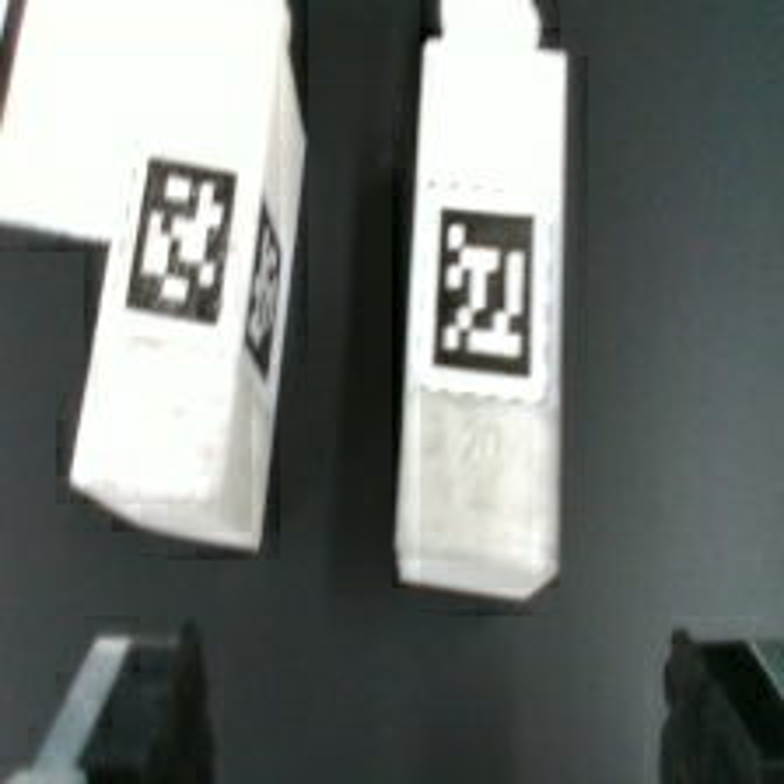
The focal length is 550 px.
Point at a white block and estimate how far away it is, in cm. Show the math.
Location: (481, 460)
Edge pixels: (411, 297), (558, 300)
Size in the image = √((558 − 411)² + (300 − 297)²) = 147 px
Actual size ≈ 2.9 cm
Distance = focal length × actual size ÷ size in the image = 550 × 2.9 ÷ 147 = 10.9 cm
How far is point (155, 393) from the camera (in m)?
0.108
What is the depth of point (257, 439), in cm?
12.6
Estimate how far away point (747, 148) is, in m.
0.147
